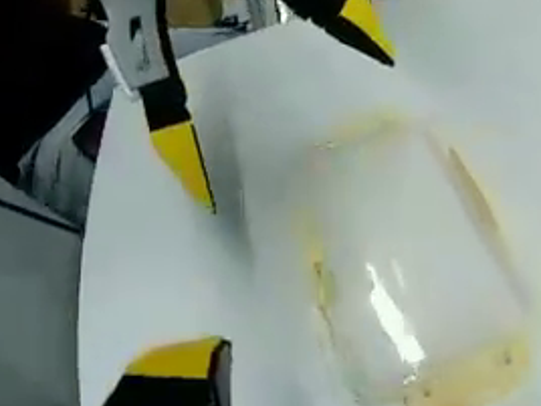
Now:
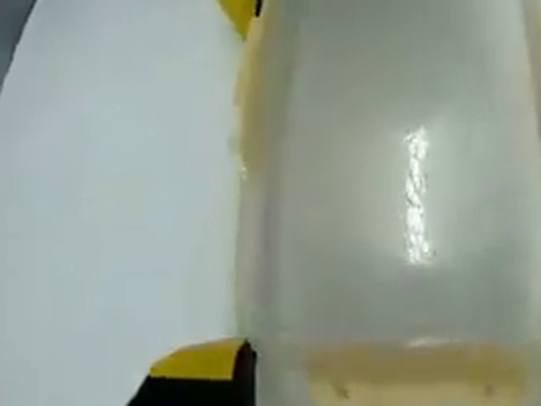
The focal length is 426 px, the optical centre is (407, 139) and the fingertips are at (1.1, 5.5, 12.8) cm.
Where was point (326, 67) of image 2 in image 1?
[341, 248]
